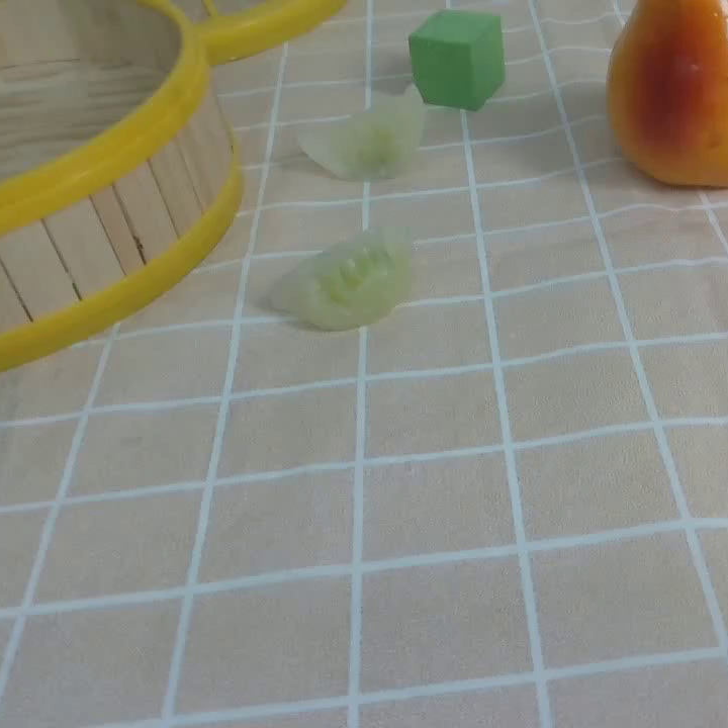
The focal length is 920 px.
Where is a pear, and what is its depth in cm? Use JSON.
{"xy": [704, 91], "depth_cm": 35.8}
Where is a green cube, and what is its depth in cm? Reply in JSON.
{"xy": [457, 56], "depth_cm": 44.9}
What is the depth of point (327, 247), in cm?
39.4
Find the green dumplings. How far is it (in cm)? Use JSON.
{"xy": [345, 283], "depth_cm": 34.5}
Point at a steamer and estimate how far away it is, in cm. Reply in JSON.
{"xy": [16, 253], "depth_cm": 32.8}
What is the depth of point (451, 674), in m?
0.243
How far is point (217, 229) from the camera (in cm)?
39.9
